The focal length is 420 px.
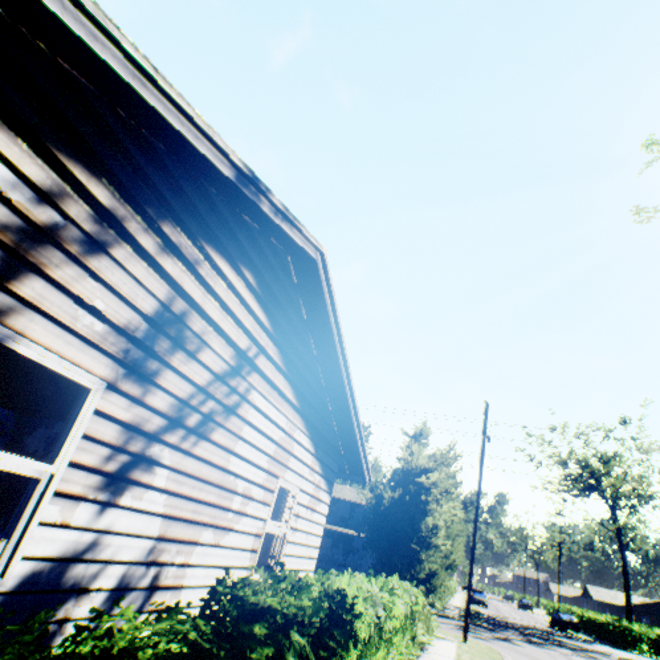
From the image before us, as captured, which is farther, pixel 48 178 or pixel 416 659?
pixel 416 659

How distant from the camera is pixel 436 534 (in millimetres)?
13050

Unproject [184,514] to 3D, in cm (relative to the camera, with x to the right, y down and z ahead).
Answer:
(-165, 213, 483)

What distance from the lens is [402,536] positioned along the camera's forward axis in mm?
12576

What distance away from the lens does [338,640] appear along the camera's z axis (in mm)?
4452

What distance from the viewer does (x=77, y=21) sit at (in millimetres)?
2829

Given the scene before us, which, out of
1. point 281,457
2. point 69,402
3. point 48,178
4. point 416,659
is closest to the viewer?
point 48,178

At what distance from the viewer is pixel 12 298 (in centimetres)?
304

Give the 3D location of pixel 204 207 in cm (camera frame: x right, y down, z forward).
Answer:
(-136, -133, 486)

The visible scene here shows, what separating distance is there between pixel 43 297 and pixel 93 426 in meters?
1.14

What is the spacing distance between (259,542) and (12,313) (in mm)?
5016

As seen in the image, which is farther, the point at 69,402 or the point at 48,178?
the point at 69,402

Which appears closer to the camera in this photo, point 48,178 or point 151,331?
point 48,178

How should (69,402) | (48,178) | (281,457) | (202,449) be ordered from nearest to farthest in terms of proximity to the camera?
(48,178)
(202,449)
(281,457)
(69,402)

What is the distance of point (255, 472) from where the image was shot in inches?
247

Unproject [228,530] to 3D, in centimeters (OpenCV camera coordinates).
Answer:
(-137, 275, 570)

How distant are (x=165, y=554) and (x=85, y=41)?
4.56m

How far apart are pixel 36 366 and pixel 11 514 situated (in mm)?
7576

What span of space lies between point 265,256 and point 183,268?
5.65ft

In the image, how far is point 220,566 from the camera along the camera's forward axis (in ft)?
18.3

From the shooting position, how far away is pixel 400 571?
486 inches

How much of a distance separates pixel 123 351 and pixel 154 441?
1.02 meters

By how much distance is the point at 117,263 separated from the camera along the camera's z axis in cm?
382
